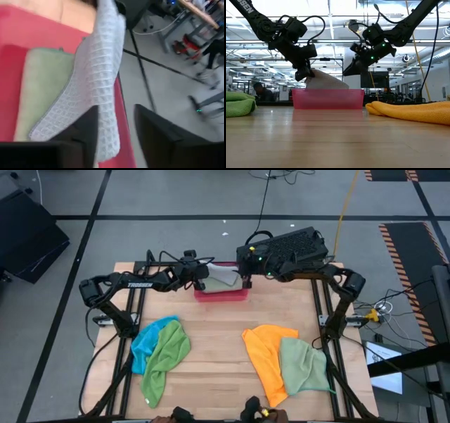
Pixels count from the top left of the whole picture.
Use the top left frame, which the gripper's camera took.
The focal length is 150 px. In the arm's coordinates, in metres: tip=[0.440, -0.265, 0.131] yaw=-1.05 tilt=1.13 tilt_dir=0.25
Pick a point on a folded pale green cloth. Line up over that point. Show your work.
Folded pale green cloth: at (47, 88)
Spot straight below the gripper: (59, 156)
Offset right in the image: about -0.043 m
Offset up in the image: about 0.065 m
Image right, in the arm's axes = (cos(yaw), sin(yaw)) = (cos(-1.05), sin(-1.05)) = (0.498, -0.867)
Image up, in the arm's axes = (-sin(yaw), cos(yaw)) = (0.867, 0.498)
Move = offset right * image right + offset up * image up = -0.043 * (0.498, -0.867) + 0.065 * (0.867, 0.498) = (0.035, 0.070) m
Goal = tip + move = (0.440, -0.265) + (0.035, 0.070) = (0.475, -0.195) m
Distance to move = sqrt(0.035^2 + 0.070^2) = 0.078 m
Lined up already (within 0.02 m)? 0.078 >= 0.02, so no
